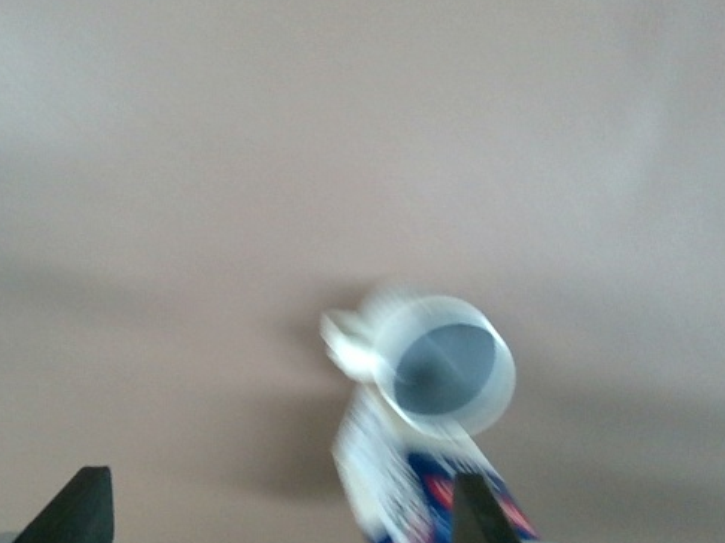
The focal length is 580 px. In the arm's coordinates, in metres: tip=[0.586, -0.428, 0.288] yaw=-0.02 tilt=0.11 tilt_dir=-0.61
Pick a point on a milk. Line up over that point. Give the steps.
Milk: pixel (418, 525)
Where the gripper would land: (273, 312)
Error right in the picture ≈ 0.079 m
Error up in the picture ≈ -0.102 m
Picture right, in the arm's axes = (cos(yaw), sin(yaw)) = (cos(-0.02), sin(-0.02)) = (1.000, -0.020)
Picture up, in the arm's axes = (-sin(yaw), cos(yaw)) = (0.020, 1.000)
Move = error right × picture right + error up × picture up = 0.079 × (1.000, -0.020) + (-0.102) × (0.020, 1.000) = (0.077, -0.104) m
Target = tip + move = (0.586, -0.428) + (0.077, -0.104) = (0.663, -0.532) m
Distance to move = √(0.077² + (-0.104)²) = 0.129 m
Lined up before moving (within 0.02 m)? 0.129 ≥ 0.02, so no
